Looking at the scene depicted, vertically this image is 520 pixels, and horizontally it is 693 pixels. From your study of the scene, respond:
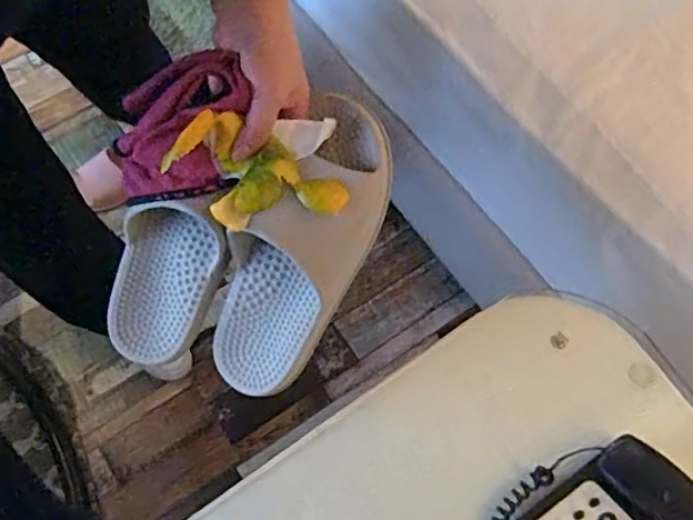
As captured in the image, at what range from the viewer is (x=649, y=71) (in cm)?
88.2

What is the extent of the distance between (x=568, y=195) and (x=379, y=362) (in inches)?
19.84

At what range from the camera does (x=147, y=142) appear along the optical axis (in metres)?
0.53

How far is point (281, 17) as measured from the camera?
49.3 cm

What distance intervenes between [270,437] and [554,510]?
2.138 ft

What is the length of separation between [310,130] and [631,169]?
47.3cm

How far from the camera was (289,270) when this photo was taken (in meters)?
0.57

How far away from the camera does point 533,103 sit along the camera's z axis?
0.86 metres

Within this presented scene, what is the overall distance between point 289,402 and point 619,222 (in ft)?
2.11

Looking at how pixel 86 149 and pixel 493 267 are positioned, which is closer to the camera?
pixel 493 267

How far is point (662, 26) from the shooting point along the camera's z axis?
0.92 metres

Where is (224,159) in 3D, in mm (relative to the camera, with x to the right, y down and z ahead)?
(-100, -81, 519)

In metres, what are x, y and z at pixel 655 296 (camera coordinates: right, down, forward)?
(0.373, 0.045, 0.826)

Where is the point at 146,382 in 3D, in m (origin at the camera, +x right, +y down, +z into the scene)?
(-0.382, 0.233, 1.184)

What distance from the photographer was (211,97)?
0.50m

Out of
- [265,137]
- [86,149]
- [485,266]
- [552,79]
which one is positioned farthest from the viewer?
[86,149]

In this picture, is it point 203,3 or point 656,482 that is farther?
point 203,3

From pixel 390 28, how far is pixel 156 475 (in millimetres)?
841

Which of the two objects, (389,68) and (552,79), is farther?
(389,68)

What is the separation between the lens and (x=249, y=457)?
1.12 m

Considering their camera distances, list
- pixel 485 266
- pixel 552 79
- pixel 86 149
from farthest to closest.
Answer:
pixel 86 149, pixel 485 266, pixel 552 79

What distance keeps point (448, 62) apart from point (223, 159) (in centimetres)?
50.7

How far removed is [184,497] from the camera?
1.10m
